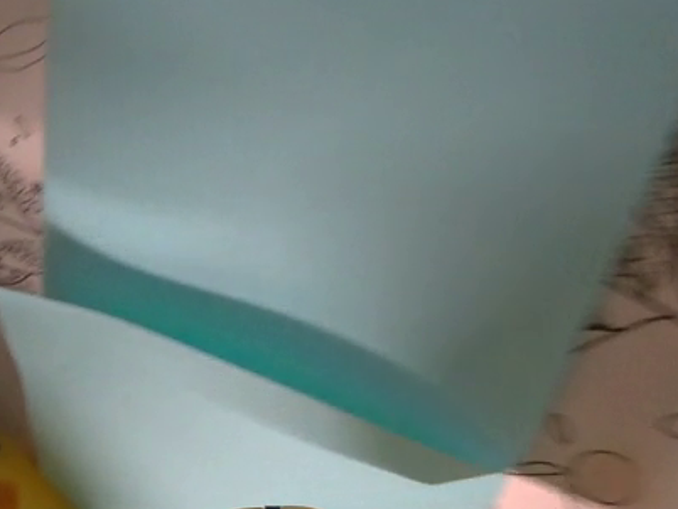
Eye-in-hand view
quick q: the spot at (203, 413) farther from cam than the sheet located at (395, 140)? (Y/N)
Y.

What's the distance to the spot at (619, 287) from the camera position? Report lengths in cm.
It's about 9.2 cm away.

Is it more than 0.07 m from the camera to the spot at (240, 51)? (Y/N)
Y.

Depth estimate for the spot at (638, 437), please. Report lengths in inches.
3.8 in.

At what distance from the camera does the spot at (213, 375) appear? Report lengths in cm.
Estimated at 12.3 cm.

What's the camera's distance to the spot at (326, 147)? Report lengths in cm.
10.3 cm, roughly.

